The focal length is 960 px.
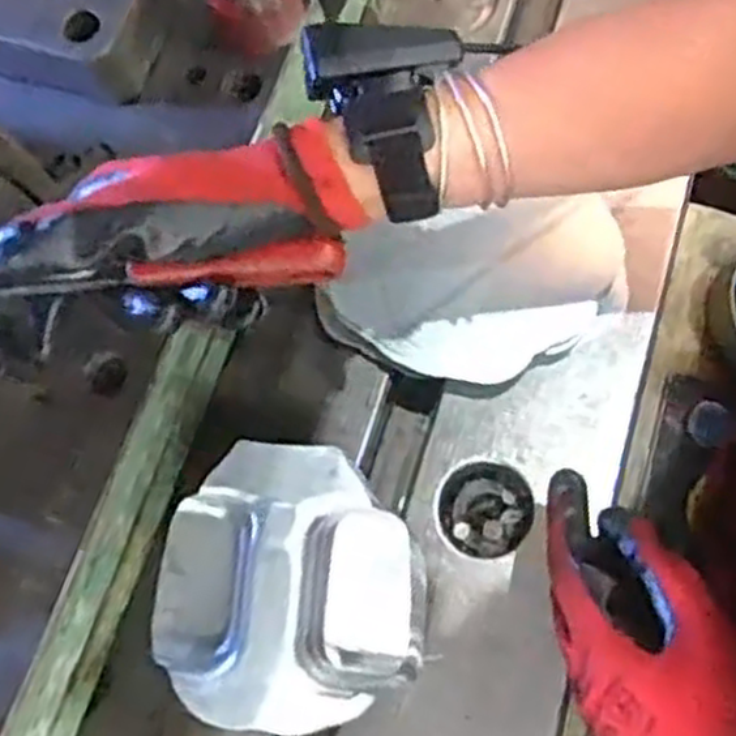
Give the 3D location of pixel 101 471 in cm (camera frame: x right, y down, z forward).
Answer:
(-12.9, 4.8, 50.1)

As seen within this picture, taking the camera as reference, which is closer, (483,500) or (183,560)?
(183,560)

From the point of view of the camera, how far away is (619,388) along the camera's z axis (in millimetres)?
547

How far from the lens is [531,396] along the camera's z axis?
1.817ft

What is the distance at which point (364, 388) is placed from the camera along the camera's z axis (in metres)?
0.57

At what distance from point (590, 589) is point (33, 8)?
40.5cm

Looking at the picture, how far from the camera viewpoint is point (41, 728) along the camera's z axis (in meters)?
0.51

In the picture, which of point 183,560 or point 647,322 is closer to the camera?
point 183,560

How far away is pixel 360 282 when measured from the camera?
543 mm

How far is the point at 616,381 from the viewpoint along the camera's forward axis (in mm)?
547

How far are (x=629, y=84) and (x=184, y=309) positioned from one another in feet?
0.68

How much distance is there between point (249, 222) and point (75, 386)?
16.6 cm

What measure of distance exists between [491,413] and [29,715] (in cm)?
27.1

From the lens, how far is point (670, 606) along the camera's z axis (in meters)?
0.40

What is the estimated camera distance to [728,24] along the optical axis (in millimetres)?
347

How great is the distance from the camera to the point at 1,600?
490 millimetres

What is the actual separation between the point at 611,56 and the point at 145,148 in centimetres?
28.4

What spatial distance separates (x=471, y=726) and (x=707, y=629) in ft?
0.61

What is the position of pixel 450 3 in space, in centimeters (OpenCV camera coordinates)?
(5.7, -25.2, 63.5)

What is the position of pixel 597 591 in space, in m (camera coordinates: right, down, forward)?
(0.097, 0.092, 0.410)
